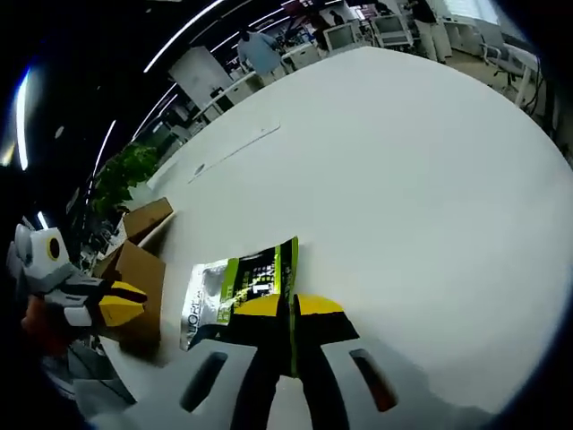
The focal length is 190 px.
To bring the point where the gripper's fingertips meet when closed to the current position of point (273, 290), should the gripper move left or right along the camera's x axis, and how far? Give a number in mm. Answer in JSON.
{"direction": "left", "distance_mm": 24}

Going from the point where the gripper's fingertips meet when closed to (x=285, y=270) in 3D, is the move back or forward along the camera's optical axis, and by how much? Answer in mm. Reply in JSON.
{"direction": "forward", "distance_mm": 32}

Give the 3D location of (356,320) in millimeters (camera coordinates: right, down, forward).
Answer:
(50, 78, 113)

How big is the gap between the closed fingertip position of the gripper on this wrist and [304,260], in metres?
0.039

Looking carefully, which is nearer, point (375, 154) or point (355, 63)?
point (375, 154)

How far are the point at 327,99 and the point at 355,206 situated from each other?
28.4cm

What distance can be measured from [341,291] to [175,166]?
34.16 inches

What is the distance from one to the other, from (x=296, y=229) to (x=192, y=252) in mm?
181

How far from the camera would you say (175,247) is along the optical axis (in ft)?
0.995

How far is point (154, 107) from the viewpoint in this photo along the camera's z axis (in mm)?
4156

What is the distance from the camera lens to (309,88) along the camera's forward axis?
44.1 cm

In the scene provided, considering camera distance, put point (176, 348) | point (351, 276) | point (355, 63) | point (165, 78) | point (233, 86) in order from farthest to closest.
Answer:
1. point (165, 78)
2. point (233, 86)
3. point (355, 63)
4. point (176, 348)
5. point (351, 276)

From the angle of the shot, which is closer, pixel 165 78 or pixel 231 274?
pixel 231 274

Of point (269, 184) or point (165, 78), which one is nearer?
point (269, 184)

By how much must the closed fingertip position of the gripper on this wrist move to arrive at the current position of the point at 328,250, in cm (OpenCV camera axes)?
(2.4, -2.2, 3.1)

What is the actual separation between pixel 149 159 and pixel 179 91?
557.6 cm

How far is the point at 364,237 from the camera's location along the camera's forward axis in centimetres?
14.7

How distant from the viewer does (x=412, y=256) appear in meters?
0.117

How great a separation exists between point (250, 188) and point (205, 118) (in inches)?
172.73

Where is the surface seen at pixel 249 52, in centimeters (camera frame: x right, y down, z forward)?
(-49.4, -206.3, 176.3)

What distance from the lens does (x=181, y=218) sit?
0.359 m

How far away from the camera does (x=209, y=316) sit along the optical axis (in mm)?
173

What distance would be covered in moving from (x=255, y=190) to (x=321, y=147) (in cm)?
11.1

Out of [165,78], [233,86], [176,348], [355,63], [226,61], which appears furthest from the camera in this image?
[226,61]

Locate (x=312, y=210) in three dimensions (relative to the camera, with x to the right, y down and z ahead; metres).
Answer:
(0.025, -0.001, 0.193)

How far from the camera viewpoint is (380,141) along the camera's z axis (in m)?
0.198

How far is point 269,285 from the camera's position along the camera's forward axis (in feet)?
0.528
